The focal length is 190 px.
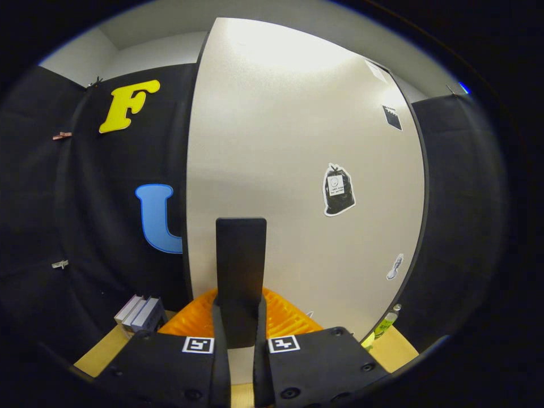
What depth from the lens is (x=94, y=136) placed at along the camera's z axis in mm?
480

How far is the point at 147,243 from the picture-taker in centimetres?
56.7

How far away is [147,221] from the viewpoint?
56.3 centimetres

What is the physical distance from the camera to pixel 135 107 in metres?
0.539

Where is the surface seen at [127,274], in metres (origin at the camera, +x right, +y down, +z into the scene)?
(-0.577, 0.334, 0.537)

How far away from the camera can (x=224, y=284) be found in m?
0.106

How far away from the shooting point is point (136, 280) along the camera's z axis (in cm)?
54.8

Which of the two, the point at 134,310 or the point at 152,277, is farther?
the point at 152,277

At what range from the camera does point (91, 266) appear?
0.472m

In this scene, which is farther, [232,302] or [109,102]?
[109,102]

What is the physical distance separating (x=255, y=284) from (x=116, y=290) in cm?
86.3

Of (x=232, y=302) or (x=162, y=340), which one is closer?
(x=162, y=340)

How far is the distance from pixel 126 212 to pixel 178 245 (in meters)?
0.257

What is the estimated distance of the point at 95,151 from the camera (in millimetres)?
489

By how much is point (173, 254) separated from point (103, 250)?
333 millimetres

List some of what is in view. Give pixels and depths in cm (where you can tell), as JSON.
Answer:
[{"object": "small shoe sticker", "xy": [395, 266]}, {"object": "wooden floor", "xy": [101, 351]}, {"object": "black upright bar handle", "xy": [241, 260], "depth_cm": 10.9}, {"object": "tall white shoe cabinet door", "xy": [305, 141]}, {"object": "black bag sticker", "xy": [339, 190]}, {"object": "green bottle", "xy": [384, 324]}]

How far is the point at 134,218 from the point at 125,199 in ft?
0.310

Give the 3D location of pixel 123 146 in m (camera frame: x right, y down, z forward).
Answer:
(-0.578, -0.281, 0.536)
